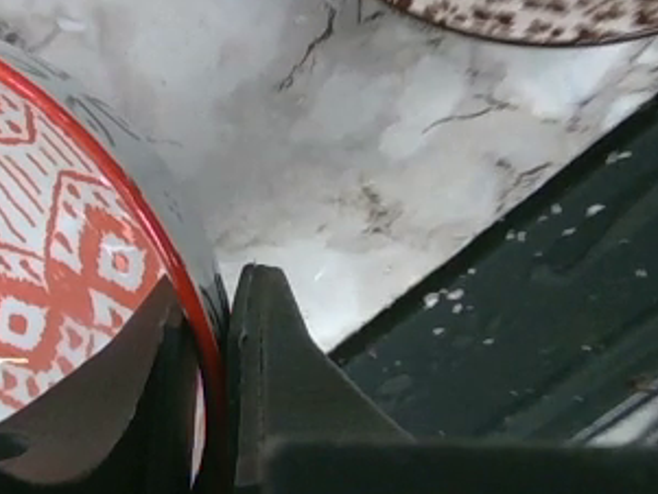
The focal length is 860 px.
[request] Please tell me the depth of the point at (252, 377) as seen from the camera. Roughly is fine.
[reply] The point at (252, 377) is at a depth of 4 in.
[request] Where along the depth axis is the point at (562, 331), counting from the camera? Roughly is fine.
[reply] From the lens, the point at (562, 331) is about 9 in away.
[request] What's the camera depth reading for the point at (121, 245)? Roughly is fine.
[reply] The picture puts the point at (121, 245) at a depth of 6 in.
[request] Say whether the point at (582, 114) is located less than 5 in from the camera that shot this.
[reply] No
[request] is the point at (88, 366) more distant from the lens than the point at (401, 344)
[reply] No
